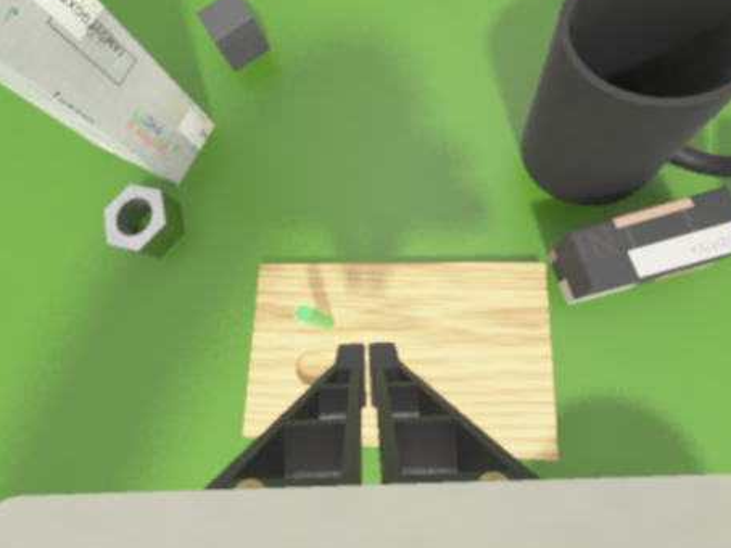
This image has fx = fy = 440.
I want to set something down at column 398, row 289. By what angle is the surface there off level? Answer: 0°
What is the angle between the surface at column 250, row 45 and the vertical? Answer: 0°
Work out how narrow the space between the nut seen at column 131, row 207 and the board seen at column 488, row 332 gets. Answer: 6 cm
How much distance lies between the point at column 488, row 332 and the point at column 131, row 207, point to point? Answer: 22 cm
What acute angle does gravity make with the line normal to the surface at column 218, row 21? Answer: 0°
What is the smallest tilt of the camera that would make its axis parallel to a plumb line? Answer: 16°
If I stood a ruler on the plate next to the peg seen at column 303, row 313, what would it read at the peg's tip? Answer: 4 cm
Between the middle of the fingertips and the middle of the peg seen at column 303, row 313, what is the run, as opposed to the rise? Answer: 4 cm
